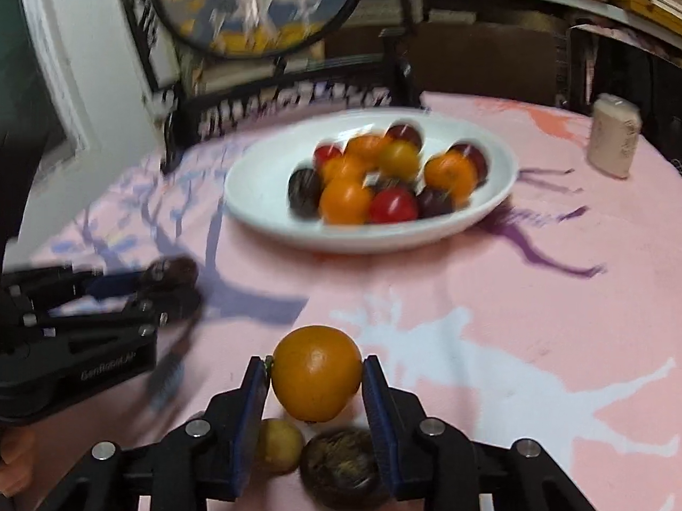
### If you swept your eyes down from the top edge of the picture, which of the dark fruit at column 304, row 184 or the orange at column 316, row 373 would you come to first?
The dark fruit.

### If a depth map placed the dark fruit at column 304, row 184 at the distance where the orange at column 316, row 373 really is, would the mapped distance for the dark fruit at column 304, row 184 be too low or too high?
Too low.

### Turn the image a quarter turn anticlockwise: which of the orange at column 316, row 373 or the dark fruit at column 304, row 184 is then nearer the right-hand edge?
The orange.

